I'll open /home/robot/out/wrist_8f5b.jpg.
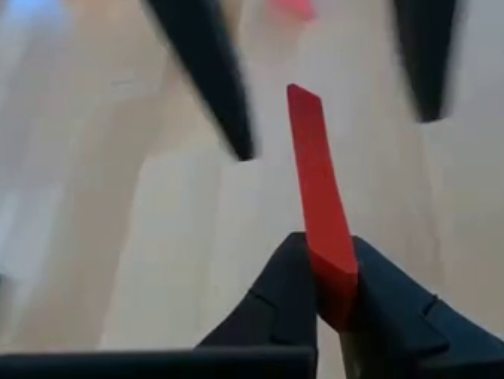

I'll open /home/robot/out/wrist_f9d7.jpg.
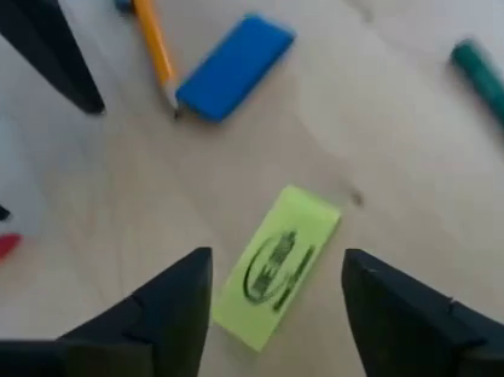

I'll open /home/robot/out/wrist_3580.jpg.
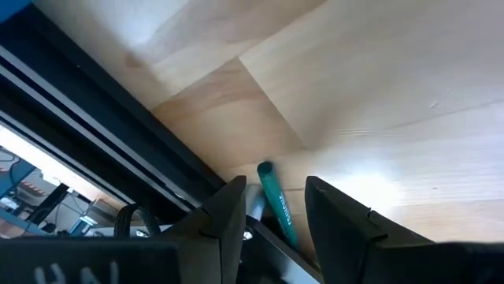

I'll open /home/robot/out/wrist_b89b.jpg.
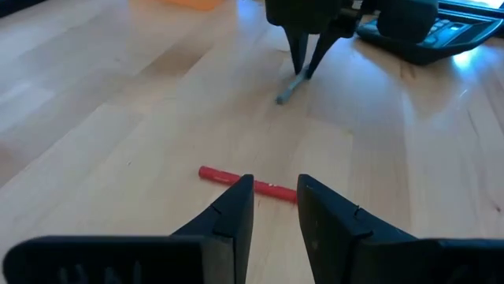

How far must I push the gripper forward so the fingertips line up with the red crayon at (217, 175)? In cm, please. 7.6
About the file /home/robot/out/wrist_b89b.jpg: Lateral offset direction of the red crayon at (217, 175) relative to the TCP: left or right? left
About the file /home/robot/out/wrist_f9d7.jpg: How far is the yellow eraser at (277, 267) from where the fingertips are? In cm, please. 1.8
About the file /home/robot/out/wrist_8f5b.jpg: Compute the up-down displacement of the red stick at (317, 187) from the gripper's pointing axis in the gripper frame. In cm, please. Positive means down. -1.9
